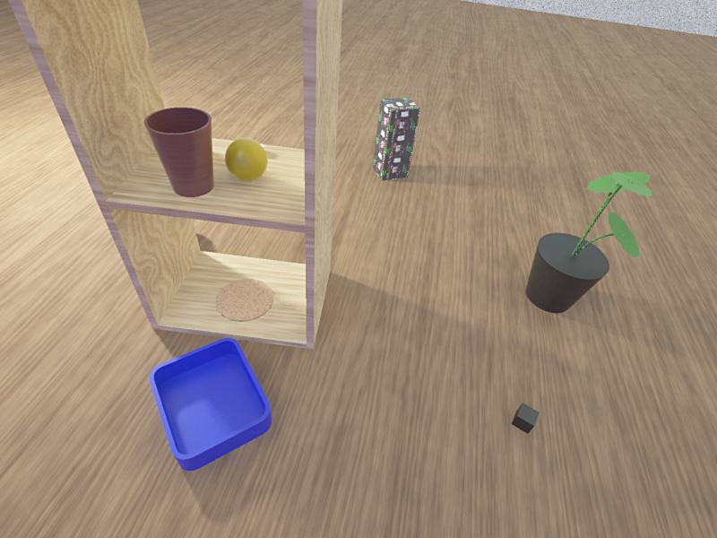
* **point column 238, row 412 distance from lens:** 59.5 centimetres.
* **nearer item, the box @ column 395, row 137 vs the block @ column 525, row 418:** The block.
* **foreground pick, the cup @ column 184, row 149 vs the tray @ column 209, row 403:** The cup.
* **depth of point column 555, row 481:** 56.5 centimetres.
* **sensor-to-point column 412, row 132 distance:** 102.0 centimetres.
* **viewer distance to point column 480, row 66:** 187.0 centimetres.
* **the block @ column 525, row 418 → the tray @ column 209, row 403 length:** 47.0 centimetres.
